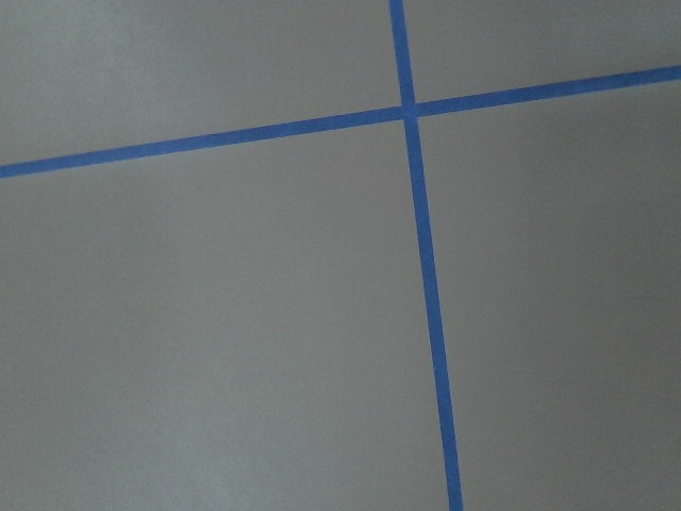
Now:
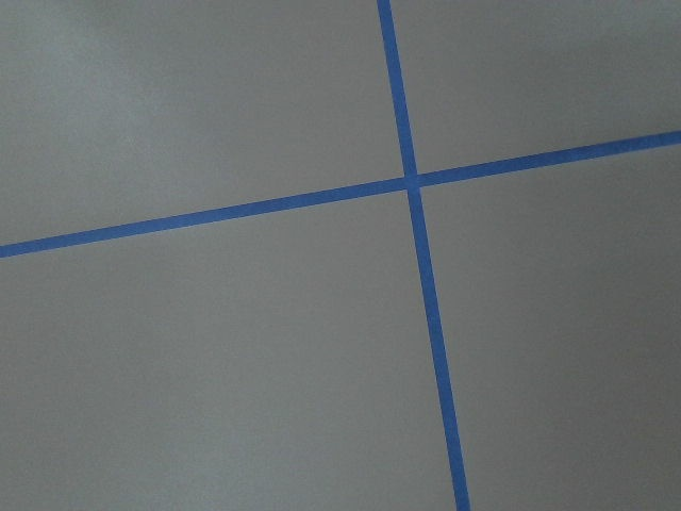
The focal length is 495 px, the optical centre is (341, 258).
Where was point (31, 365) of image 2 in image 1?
[9, 295]
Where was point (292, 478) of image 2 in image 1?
[279, 410]
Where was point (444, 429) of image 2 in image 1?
[432, 363]
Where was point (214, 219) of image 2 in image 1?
[201, 146]
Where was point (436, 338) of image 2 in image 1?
[428, 272]
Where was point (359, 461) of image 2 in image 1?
[346, 394]
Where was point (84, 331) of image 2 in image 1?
[65, 261]
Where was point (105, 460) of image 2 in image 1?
[88, 392]
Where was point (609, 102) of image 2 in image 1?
[614, 34]
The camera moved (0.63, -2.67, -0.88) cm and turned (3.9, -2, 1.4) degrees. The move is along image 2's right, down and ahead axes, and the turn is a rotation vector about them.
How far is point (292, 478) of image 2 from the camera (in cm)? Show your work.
In image 1: (279, 410)
Lens distortion: small
With the camera's turn undone = (279, 410) rotated by (-3.9, 2, -1.4) degrees = (299, 448)
Shift in y = 448 − 478 = -30 px
Pixels from centre = 448 − 258 = 190 px
Depth = (focal length × move down − pixels from centre × move ahead) / shift = (495 × (-2.67) − 190 × (-0.88)) / (-30) = (-1321.65 − (-167.2)) / (-30) = -1154.45 / (-30) = 38.5 cm
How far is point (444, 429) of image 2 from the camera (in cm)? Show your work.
In image 1: (432, 363)
Lens distortion: small
With the camera's turn undone = (432, 363) rotated by (-3.9, 2, -1.4) degrees = (455, 397)
Shift in y = 397 − 429 = -32 px
Pixels from centre = 397 − 258 = 139 px
Depth = (focal length × move down − pixels from centre × move ahead) / shift = (495 × (-2.67) − 139 × (-0.88)) / (-32) = (-1321.65 − (-122.32)) / (-32) = -1199.33 / (-32) = 37.5 cm
